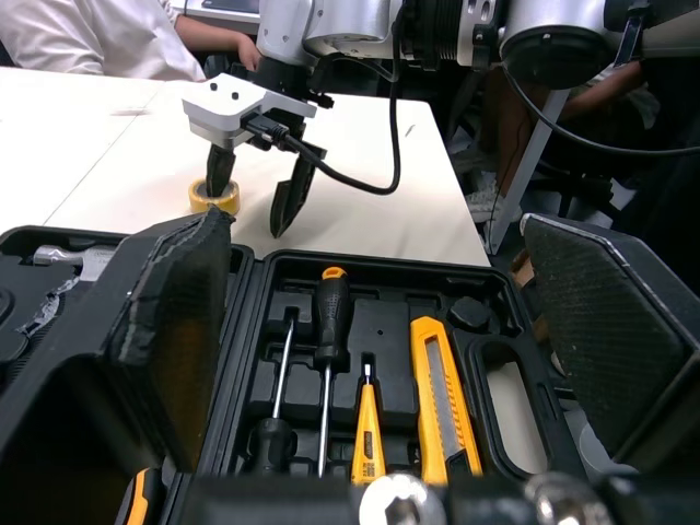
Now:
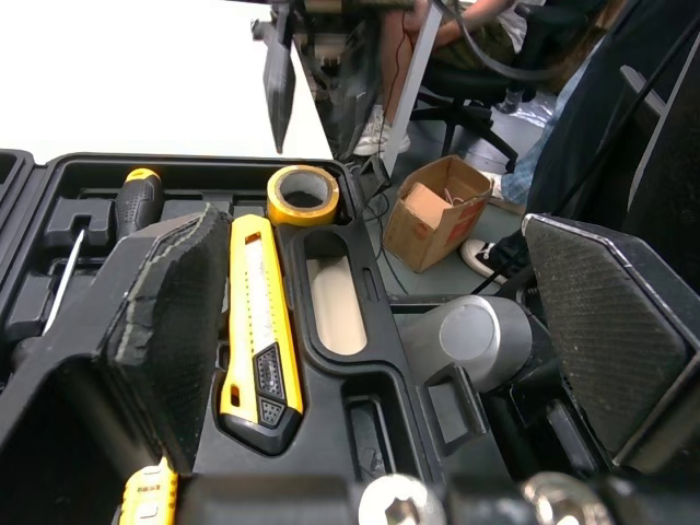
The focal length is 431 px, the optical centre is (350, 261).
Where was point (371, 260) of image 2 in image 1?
[545, 377]
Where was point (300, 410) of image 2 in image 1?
out of view
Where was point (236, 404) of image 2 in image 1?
hidden
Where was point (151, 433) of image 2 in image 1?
on the gripper
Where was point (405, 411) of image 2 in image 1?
out of view
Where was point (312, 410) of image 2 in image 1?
out of view
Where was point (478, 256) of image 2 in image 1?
hidden
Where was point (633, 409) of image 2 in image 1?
on the gripper
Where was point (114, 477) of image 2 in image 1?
on the gripper
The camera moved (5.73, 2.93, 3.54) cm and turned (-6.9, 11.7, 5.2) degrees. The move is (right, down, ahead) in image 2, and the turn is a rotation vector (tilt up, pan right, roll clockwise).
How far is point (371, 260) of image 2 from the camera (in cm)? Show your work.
In image 1: (545, 377)
Lens distortion: small
Without the rotation = (545, 377) rotated by (6.9, -11.7, -5.2) degrees = (450, 304)
Shift in x = 450 - 371 = 79 px
Pixels from centre = 450 - 350 = 100 px
Depth = (focal length * move right - pixels from centre * move ahead) / shift = (431 * 5.73 - 100 * 3.54) / 79 = (2469.63 - 354) / 79 = 2115.63 / 79 = 26.8 cm
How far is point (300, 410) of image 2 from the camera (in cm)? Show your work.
In image 1: out of view, so can't triangulate
Depth: about 19.5 cm
